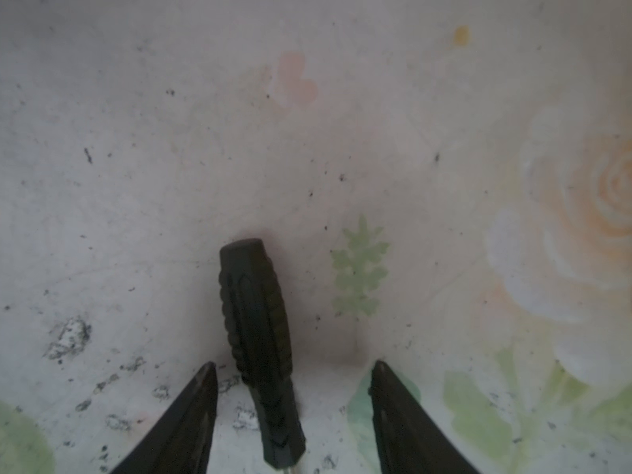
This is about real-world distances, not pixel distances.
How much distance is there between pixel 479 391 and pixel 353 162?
102 millimetres

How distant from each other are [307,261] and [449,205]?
5.7 cm

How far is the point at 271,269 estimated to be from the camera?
8.6 cm

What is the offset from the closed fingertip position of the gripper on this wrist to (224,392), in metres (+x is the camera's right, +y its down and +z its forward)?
(-0.027, 0.007, 0.006)

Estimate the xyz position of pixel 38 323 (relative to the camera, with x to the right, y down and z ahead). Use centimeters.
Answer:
(-9.7, 2.8, 8.6)

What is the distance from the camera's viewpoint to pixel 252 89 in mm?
87

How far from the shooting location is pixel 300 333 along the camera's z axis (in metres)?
0.10

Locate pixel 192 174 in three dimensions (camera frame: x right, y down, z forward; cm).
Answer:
(-4.2, -2.0, 8.8)

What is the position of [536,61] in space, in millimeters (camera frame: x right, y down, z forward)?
(79, -59, 100)

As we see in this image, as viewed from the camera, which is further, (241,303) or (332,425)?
(332,425)

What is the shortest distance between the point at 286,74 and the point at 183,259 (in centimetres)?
6.9

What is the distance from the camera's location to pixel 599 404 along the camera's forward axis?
0.13 meters

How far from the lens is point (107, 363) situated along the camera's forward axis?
0.302ft

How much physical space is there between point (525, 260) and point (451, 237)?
0.03 m

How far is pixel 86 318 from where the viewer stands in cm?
8.9

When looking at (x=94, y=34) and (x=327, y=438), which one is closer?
(x=94, y=34)

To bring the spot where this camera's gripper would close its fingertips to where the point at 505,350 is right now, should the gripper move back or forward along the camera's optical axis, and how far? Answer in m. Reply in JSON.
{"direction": "forward", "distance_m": 0.020}

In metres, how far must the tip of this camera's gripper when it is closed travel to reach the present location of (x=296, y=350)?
0.01

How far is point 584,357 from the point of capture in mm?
121

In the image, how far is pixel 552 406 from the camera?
0.401ft

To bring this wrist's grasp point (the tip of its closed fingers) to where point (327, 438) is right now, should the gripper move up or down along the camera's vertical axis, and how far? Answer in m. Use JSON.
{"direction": "down", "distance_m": 0.028}

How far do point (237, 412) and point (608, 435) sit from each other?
0.525 ft

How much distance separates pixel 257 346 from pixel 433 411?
0.265 ft

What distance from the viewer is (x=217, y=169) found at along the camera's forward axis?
0.09 metres
